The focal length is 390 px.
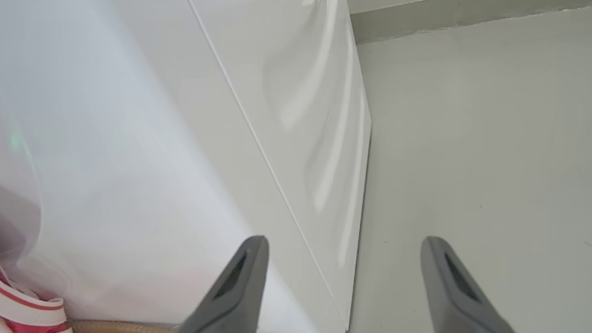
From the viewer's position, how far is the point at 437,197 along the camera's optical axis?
567 mm

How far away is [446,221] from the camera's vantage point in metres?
0.527

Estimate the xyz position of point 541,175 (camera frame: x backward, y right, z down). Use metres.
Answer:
(-0.534, 0.362, 0.012)

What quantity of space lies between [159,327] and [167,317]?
0.020 m

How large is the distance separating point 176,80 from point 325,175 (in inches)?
9.27

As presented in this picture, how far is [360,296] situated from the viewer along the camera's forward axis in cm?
47.8

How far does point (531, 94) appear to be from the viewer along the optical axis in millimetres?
680

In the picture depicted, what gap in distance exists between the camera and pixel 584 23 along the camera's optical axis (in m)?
0.800

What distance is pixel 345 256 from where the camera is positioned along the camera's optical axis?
1.475 feet

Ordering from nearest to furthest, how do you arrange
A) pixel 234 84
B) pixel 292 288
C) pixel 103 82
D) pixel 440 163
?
pixel 103 82
pixel 234 84
pixel 292 288
pixel 440 163

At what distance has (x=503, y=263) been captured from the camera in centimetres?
45.0

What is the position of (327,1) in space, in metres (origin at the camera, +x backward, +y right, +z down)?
(-0.481, 0.039, -0.193)

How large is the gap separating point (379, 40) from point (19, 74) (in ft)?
3.099

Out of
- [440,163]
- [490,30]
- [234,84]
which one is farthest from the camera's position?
[490,30]

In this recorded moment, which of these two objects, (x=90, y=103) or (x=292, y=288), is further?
(x=292, y=288)

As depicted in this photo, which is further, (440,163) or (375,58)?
(375,58)

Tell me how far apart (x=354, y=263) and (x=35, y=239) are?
33.7 cm

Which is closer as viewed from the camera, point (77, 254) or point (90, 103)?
point (90, 103)

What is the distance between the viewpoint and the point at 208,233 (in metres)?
0.244

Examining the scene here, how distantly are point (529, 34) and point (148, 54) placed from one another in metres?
0.907

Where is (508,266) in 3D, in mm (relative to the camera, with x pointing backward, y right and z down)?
(-446, 267, 124)

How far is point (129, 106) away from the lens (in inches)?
7.28

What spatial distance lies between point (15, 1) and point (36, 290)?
305mm
